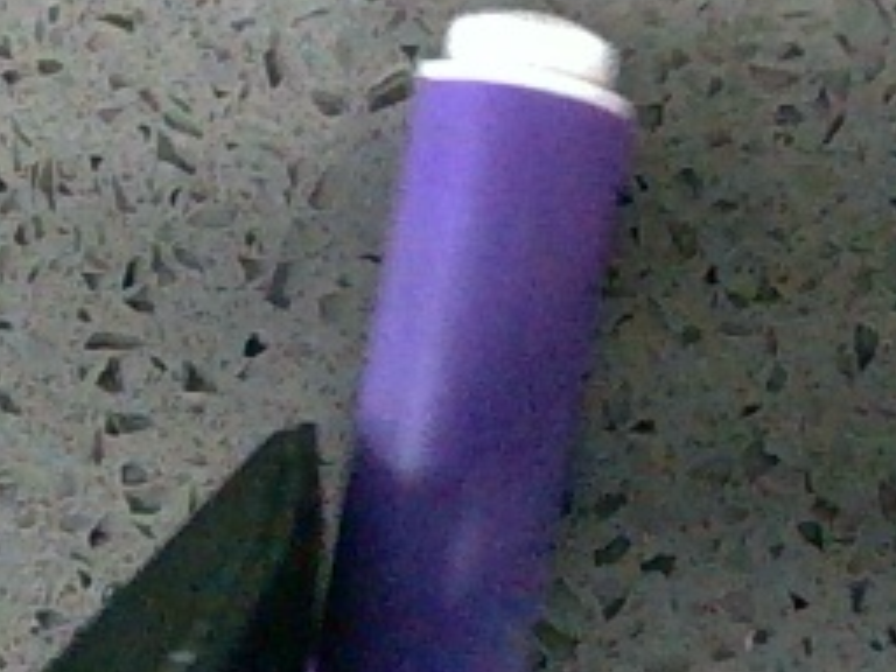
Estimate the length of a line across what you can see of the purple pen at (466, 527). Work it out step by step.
Real size ≈ 1.4 cm
Edges: (345, 505), (551, 543)
Apparent size = √((551 - 345)² + (543 - 505)²) = 209 px
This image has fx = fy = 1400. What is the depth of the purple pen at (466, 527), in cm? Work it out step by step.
Distance from the camera = focal length × real size / apparent size = 1400 × 1.4 / 209 = 9.4 cm
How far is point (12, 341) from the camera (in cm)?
10.8
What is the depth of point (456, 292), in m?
0.091
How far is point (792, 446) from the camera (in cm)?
10.3
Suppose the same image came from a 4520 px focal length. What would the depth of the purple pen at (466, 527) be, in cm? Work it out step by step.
Distance from the camera = focal length × real size / apparent size = 4520 × 1.4 / 209 = 30.3 cm
